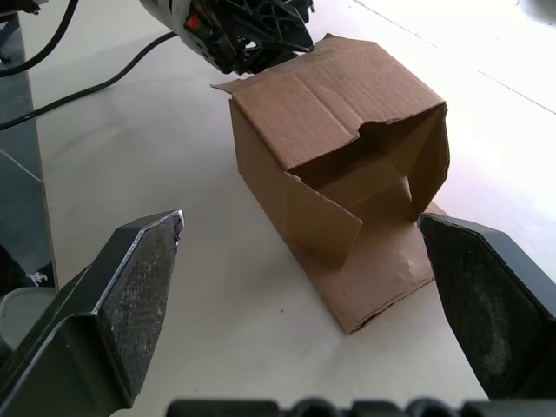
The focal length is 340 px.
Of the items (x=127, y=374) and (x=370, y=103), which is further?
(x=370, y=103)

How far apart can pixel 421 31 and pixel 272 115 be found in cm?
25.9

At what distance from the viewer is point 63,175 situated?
10.20 inches

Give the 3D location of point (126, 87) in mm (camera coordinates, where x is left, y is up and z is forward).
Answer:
(147, 115, 320)

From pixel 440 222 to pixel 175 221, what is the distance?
0.075 meters

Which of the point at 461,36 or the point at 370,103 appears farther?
the point at 461,36

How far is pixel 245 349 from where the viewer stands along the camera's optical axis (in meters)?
0.166

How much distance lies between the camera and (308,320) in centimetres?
17.2

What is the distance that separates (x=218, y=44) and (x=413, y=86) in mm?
119

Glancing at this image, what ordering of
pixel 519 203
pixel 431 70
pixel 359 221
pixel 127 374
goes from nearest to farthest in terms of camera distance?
pixel 127 374
pixel 359 221
pixel 519 203
pixel 431 70

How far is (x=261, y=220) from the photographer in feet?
0.688

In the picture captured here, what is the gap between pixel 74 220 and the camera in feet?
0.759

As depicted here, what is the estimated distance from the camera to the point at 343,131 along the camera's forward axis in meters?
0.170

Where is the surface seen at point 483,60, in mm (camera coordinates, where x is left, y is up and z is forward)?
(-188, 136, 309)

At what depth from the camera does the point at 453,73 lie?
11.84 inches

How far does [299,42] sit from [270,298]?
0.150 metres

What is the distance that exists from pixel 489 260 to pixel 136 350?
7.5 cm

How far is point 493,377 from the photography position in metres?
0.069

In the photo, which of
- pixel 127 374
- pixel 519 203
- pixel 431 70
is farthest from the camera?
pixel 431 70

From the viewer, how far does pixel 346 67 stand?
0.199 m

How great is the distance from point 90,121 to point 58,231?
117 millimetres

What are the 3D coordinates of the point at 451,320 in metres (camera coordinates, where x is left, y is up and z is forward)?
(-0.043, -0.028, 0.084)

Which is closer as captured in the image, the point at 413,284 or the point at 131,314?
the point at 131,314
